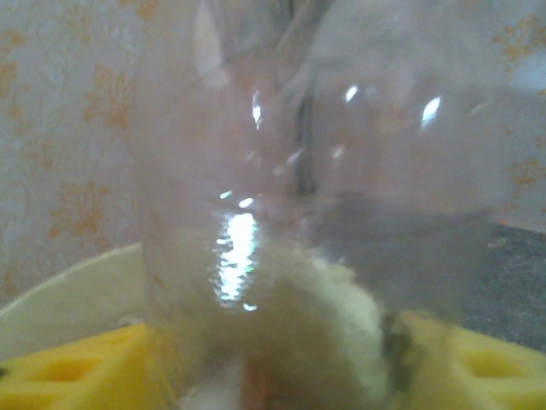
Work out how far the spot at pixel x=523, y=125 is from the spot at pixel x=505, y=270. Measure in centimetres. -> approximately 21.1 centimetres
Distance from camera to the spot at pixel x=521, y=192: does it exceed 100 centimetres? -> no
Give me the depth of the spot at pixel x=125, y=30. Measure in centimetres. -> approximately 26.5 centimetres
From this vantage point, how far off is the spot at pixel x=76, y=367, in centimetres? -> approximately 6.6 centimetres
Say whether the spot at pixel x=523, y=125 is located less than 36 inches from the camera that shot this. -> yes
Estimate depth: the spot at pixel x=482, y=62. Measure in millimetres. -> approximately 435 millimetres
